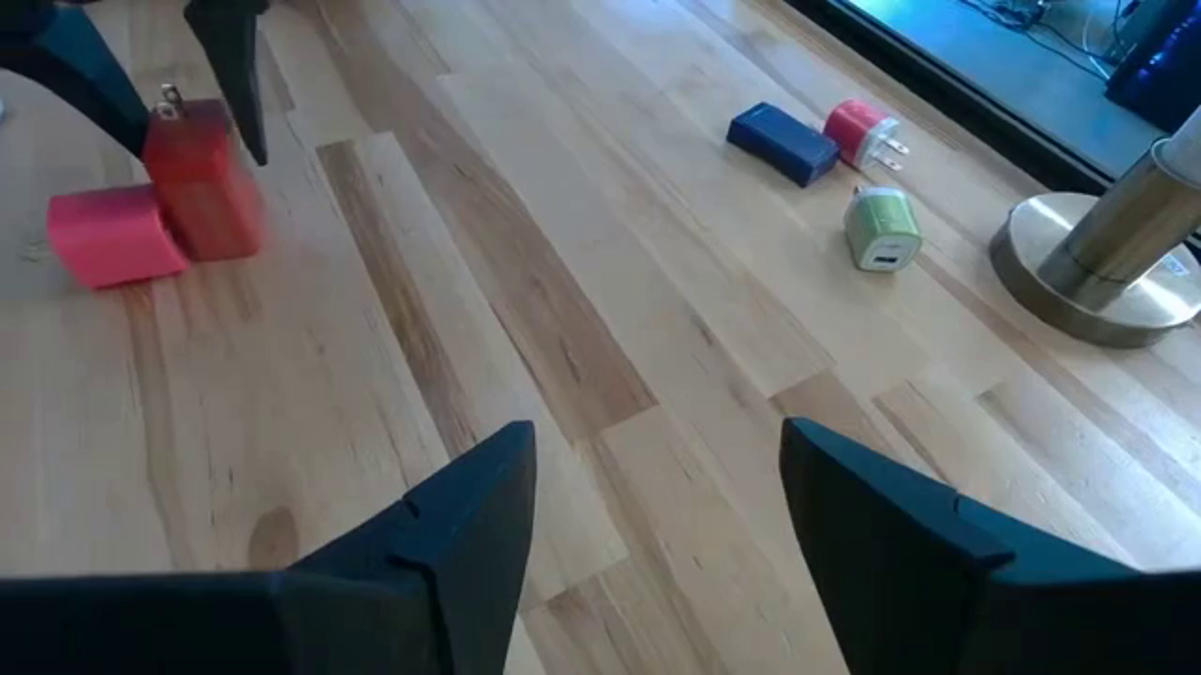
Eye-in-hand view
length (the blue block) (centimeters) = 6
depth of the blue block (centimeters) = 37
